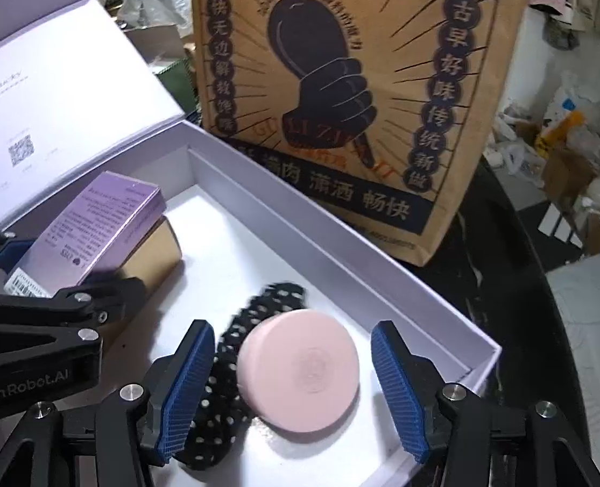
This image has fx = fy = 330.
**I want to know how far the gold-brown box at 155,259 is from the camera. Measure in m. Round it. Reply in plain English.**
The camera is 0.17 meters from the gold-brown box at 155,259.

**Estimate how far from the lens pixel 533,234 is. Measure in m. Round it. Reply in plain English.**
That's 1.00 meters.

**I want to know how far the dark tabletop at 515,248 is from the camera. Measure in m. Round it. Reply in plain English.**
Maybe 0.20 meters.

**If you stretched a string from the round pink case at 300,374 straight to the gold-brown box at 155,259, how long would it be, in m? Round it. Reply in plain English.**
Around 0.10 meters, point to point.

